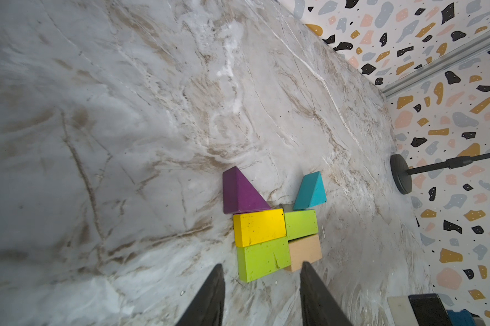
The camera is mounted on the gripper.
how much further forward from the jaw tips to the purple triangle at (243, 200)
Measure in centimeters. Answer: 8.0 centimeters from the fingertips.
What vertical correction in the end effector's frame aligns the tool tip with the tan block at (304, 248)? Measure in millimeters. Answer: It's 100 millimeters down.
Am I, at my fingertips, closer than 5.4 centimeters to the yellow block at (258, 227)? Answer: No
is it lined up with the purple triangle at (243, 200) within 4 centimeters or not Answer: Yes
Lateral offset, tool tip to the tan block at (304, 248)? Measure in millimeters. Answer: Roughly 52 millimeters to the right.
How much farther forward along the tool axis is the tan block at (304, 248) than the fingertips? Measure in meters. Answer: Around 0.101 meters forward.
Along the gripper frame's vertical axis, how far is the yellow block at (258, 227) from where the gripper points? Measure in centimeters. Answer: It's 5.3 centimeters down in the gripper's frame.
